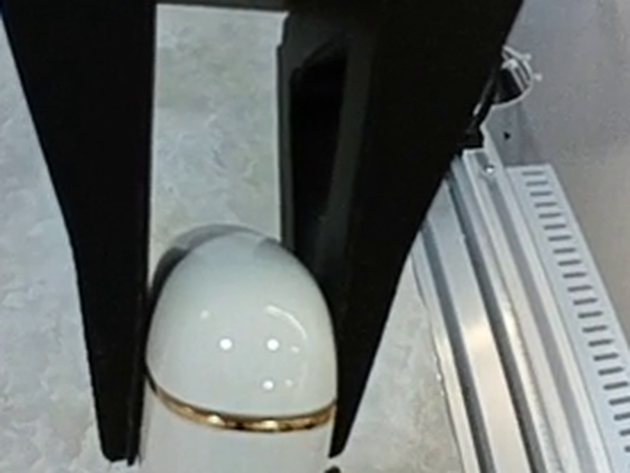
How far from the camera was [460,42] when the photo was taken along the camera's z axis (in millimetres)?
91

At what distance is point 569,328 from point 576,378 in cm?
3.8

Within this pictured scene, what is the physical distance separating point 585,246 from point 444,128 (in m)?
0.47

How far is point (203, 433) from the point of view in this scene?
0.08 meters

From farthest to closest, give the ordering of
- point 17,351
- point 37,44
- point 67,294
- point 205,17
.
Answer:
point 205,17 > point 67,294 > point 17,351 > point 37,44

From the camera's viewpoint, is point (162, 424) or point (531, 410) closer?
point (162, 424)

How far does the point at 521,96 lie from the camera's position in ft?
2.11

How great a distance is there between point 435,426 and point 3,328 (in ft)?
0.91

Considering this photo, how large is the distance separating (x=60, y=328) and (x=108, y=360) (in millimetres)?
406

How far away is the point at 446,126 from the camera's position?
96mm

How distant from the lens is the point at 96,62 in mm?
81

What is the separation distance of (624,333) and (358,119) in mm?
448

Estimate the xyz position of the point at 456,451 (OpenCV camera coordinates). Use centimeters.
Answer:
(8.2, 12.5, 43.5)

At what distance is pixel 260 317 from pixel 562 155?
0.55 m

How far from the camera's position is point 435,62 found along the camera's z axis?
0.300 ft

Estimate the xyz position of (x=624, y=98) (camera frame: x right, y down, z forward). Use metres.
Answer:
(0.276, -0.114, 0.644)

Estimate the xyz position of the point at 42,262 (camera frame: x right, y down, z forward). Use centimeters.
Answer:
(-18.7, 2.1, 51.4)

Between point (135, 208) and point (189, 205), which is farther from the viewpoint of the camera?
point (189, 205)

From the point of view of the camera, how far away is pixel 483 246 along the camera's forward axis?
532 millimetres

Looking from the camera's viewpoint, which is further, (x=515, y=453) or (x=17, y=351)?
(x=17, y=351)

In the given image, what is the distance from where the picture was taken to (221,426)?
0.08 m

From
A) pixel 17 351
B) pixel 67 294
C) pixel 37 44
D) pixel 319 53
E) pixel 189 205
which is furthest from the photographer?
pixel 189 205

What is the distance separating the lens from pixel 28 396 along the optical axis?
0.45m
